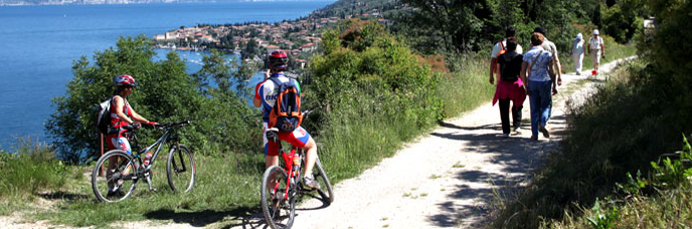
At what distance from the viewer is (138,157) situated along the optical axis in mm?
7415

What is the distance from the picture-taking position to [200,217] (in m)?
6.33

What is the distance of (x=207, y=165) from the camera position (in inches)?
365

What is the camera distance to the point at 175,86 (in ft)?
58.0

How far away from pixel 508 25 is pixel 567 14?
4496 millimetres

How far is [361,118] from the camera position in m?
9.84

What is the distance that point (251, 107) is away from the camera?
78.9 ft

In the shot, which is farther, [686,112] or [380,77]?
[380,77]

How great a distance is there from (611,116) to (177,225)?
5676 millimetres

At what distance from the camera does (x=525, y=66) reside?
8894 millimetres

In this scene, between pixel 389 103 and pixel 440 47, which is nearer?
pixel 389 103

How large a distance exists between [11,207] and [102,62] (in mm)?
11164

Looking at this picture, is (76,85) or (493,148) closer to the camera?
(493,148)

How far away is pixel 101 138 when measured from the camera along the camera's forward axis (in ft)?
27.6

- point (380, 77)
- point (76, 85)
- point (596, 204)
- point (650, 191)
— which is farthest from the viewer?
point (76, 85)

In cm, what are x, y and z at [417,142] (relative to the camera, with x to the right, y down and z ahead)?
(117, 45, 970)

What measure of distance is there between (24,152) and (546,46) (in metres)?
8.41

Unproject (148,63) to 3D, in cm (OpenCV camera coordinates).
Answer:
(-598, -154, 1773)

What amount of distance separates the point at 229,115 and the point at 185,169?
13.3 m

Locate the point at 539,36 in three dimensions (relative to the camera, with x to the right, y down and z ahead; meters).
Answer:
(2.85, -1.15, 8.81)

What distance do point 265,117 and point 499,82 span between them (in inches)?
188

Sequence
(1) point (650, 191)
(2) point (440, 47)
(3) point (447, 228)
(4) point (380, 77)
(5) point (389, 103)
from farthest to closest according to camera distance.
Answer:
(2) point (440, 47), (4) point (380, 77), (5) point (389, 103), (3) point (447, 228), (1) point (650, 191)

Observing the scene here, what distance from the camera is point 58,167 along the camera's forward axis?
26.8 ft
